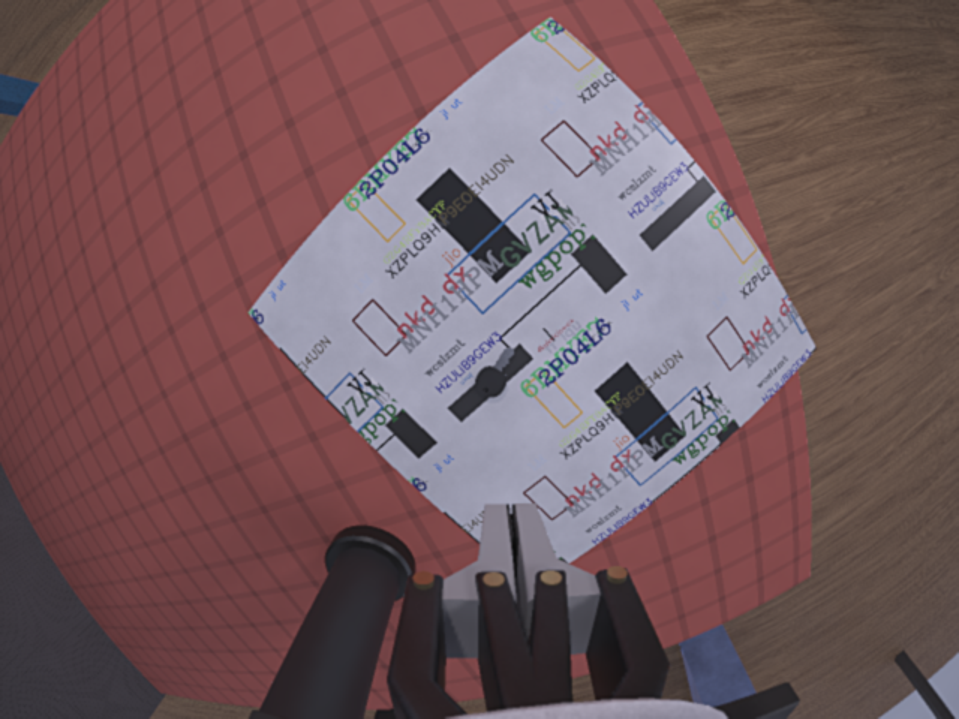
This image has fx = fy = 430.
Fingertips to the key located at column 493, row 376, what's the distance in m?
0.214
Where does the spot at pixel column 282, row 273 sit relative to the end effector, in its frame, along all three axes in m? Use signs: + is right and down and forward.
[-0.173, -0.076, 0.228]
Report the distance the spot at pixel column 508, row 475 lies ahead of the fingertips along the gripper's heading. In m, please.
0.216
Please give the horizontal and the vertical move that line up the jaws with the spot at pixel column 556, row 30. In m, please. Use signs: + is right and down.
[0.054, -0.276]
How far does the TCP still need to travel forward to reach the level of the spot at pixel column 556, row 30 in m?
0.213
